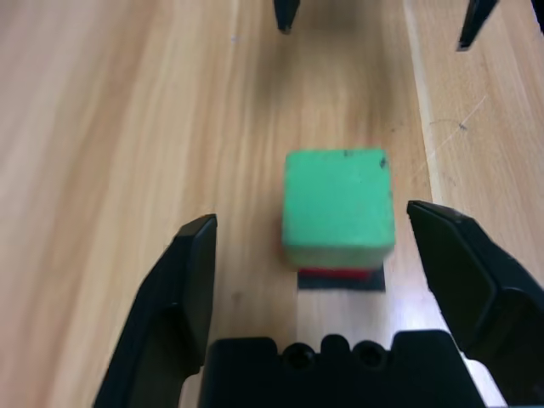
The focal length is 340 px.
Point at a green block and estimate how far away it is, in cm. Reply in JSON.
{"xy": [338, 216], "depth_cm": 13.8}
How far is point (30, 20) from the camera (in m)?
0.30
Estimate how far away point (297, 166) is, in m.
0.15
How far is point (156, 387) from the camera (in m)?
0.07
